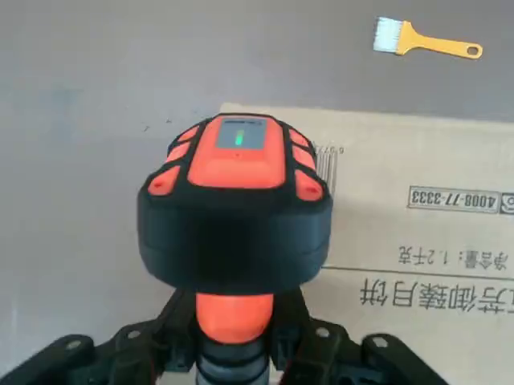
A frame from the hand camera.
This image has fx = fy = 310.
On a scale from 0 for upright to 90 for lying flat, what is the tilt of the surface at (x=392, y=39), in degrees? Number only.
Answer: 89
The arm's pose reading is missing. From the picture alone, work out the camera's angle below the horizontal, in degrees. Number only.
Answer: 84
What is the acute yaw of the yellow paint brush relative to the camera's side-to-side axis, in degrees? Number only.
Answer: 11
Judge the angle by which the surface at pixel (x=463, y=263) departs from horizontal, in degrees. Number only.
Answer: 1
